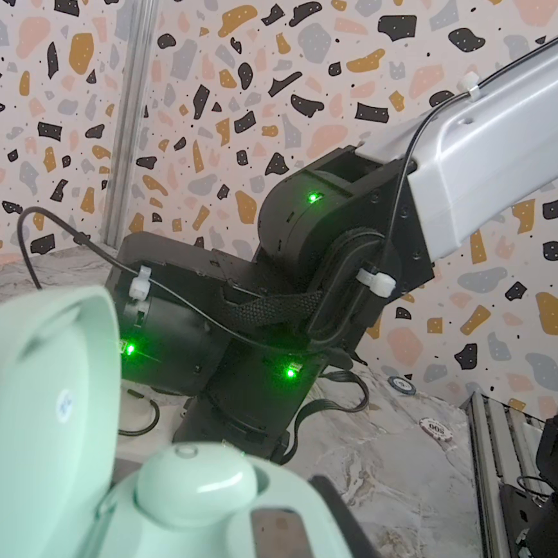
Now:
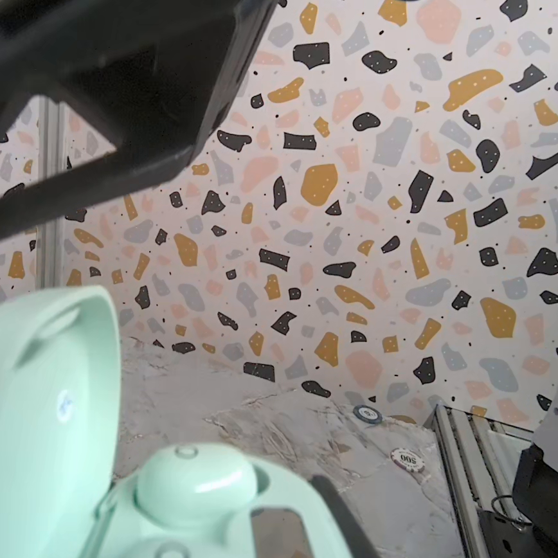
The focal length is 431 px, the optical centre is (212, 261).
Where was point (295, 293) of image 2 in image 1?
hidden
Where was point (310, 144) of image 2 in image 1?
[382, 117]
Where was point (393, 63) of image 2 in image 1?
[481, 42]
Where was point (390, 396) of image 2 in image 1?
[427, 376]
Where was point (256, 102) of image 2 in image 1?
[334, 70]
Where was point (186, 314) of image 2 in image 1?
hidden
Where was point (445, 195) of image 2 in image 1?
hidden
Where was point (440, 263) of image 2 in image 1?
[499, 251]
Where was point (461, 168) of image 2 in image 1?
hidden
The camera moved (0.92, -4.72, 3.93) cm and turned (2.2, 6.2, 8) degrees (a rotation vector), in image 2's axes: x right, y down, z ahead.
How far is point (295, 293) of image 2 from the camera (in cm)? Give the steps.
Match in image 1: hidden, so can't triangulate
Estimated depth ≈ 73.4 cm
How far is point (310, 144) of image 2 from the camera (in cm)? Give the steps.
Match in image 1: (382, 117)
Lens distortion: small, but non-square pixels can throw off triangulation
Estimated depth ≈ 68.2 cm
